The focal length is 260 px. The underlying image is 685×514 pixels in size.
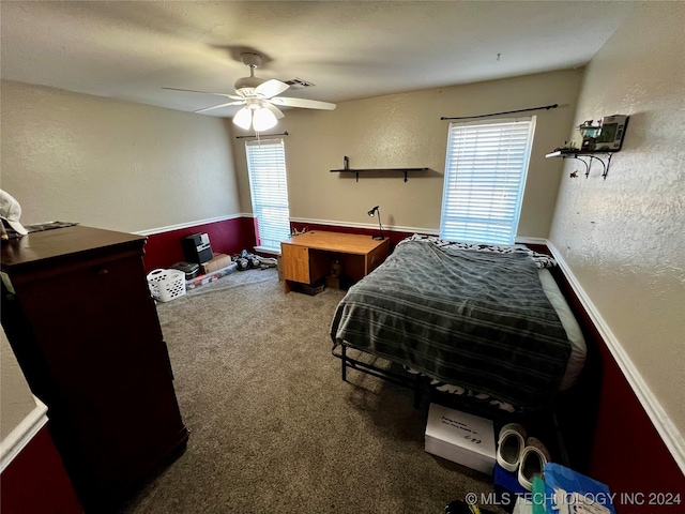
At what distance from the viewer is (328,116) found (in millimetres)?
3500

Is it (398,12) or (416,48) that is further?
(416,48)

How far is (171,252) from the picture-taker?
147 inches

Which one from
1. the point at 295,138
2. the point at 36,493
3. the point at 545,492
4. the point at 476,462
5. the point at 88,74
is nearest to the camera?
the point at 36,493

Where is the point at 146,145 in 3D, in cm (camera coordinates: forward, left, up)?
(330, 247, 141)

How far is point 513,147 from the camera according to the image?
2.68 metres

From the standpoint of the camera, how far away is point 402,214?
336 cm

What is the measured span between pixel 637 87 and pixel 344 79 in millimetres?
2070

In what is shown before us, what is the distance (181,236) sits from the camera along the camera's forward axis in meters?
3.83

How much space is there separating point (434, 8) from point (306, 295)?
2966mm

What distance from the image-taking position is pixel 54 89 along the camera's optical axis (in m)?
2.55

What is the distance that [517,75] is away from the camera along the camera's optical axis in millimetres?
2479

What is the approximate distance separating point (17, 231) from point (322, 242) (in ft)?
8.23

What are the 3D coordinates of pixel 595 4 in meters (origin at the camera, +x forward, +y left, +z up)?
(1.39, -1.33, 1.33)

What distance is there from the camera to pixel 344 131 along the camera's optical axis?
3.46m

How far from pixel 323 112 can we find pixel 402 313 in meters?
2.99

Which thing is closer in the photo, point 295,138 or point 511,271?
point 511,271

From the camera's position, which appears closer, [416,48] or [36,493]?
[36,493]

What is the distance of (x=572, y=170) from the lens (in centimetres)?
218

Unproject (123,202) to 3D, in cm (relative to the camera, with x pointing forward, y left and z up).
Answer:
(318, 264, 65)

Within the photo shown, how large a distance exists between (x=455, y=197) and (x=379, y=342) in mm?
2104

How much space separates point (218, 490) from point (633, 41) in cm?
314

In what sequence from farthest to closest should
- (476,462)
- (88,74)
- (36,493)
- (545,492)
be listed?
1. (88,74)
2. (476,462)
3. (545,492)
4. (36,493)
